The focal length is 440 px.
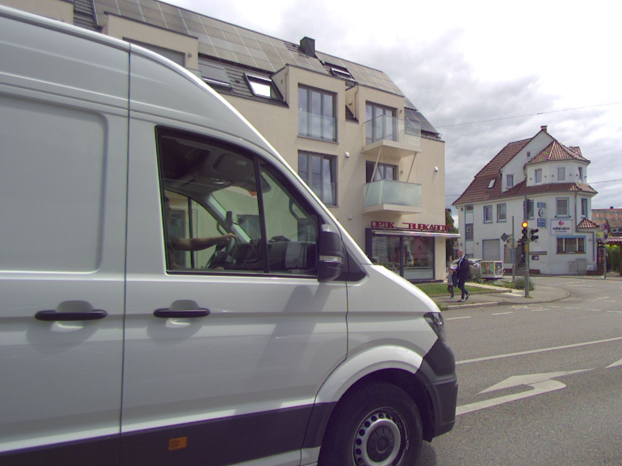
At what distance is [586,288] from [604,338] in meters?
15.5

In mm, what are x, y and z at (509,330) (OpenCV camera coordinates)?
(4273, 2012, 9056)

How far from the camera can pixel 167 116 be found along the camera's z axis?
2.33 metres

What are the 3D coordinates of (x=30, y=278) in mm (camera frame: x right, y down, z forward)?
(-1154, 187, 1982)

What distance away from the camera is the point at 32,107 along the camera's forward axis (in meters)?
2.08

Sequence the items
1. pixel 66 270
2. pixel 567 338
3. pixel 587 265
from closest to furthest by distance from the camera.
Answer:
pixel 66 270, pixel 567 338, pixel 587 265

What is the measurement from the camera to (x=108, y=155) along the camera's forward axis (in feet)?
11.9

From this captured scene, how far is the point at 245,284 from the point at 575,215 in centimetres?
4324

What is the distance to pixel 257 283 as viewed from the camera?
2.39m

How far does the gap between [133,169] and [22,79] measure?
1.66m

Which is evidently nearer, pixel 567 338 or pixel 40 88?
pixel 40 88

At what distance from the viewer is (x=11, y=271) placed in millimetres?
1955

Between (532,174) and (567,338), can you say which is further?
(532,174)

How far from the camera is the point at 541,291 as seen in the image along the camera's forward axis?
61.2 feet

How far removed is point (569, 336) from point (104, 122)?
885 cm

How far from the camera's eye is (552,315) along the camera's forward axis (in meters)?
11.2

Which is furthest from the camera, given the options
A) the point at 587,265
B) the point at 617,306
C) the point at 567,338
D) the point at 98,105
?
the point at 587,265

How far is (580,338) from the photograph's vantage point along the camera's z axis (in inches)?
308

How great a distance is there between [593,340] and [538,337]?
0.96 m

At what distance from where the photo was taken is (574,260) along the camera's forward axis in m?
37.4

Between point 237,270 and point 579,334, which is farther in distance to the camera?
point 579,334

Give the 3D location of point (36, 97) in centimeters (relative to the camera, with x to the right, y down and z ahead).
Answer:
(-118, -56, 210)

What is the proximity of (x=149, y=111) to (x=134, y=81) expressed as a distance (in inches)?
6.3
